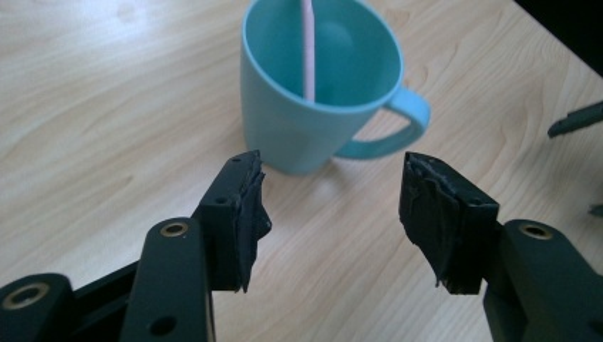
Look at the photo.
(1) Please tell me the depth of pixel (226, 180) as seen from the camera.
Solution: 86 mm
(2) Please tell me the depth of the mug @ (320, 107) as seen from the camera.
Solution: 143 mm
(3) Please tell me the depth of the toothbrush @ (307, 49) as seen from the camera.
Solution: 186 mm
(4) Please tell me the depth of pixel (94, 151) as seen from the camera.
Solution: 211 mm
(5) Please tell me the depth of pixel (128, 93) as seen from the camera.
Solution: 234 mm
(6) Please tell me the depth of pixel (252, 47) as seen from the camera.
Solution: 182 mm
